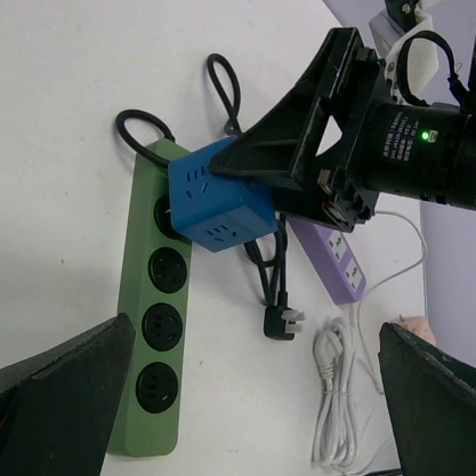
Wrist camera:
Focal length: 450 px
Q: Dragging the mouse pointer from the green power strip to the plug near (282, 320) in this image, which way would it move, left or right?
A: right
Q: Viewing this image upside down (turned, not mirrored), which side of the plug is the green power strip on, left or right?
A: right
